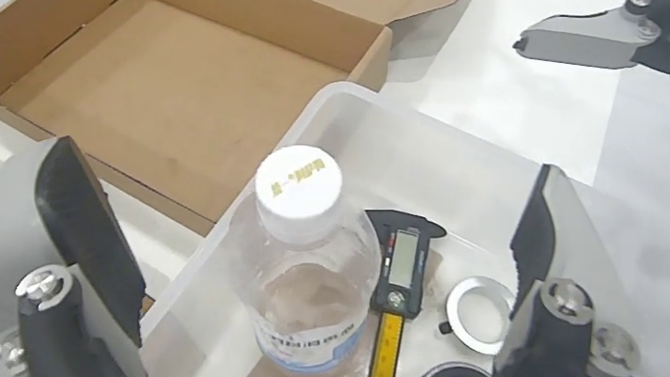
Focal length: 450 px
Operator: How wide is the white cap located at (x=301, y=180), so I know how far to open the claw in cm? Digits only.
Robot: 2.7
